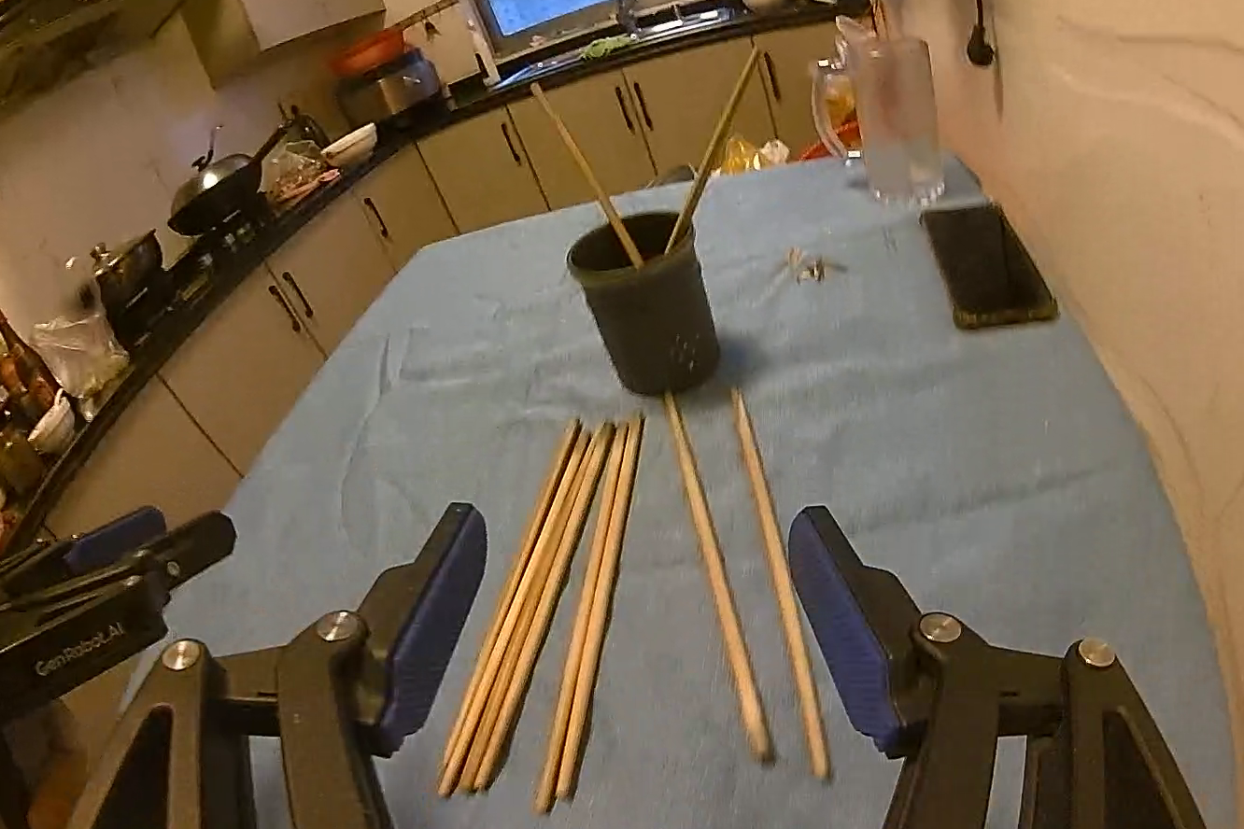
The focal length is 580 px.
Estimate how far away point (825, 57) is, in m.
1.277
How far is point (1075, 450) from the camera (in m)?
0.236
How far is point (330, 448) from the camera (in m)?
0.445
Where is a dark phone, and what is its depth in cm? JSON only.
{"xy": [995, 286], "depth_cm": 34.2}
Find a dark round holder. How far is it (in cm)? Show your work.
Pixel: (652, 315)
Opposite edges: (594, 317), (705, 293)
Size in pixels = √((705 - 594)² + (317 - 293)²) = 114 px
Actual size ≈ 6.9 cm
Depth = focal length · actual size / size in pixels = 580 · 6.9 / 114 = 35.1 cm
